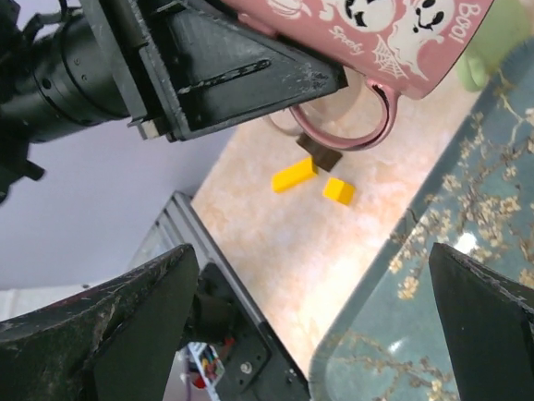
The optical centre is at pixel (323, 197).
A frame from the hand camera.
Report the vector from the camera to the pale green mug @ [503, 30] as three numbers in centimeters, with axes x right, y down, z forward.

17.5, -16.1, 38.4

